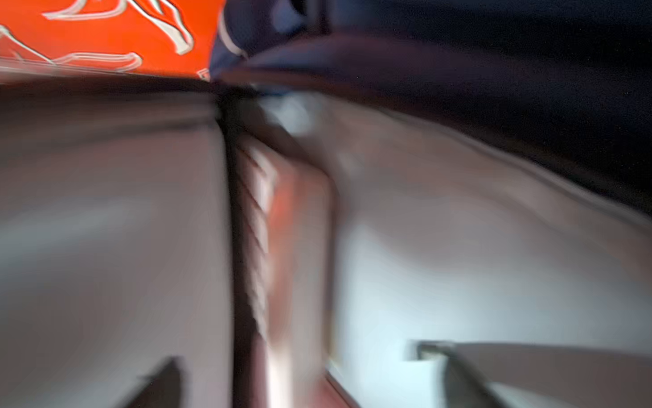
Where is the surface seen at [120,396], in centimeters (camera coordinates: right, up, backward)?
(-8.0, -7.0, -11.4)

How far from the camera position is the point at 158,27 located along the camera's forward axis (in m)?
0.41

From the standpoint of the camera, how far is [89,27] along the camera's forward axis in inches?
15.60

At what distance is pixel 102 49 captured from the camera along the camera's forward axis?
0.45m

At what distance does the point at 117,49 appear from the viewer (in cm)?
45.1

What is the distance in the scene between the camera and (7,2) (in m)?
0.34

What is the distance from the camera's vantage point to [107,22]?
0.39 metres

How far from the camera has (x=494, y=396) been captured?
7.5cm

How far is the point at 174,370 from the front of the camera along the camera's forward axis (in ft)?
0.28

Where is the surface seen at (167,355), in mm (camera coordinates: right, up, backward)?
(-70, -63, -130)

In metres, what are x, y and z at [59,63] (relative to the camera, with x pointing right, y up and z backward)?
(-0.445, 0.220, -0.472)

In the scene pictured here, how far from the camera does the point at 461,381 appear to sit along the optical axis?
0.274 feet
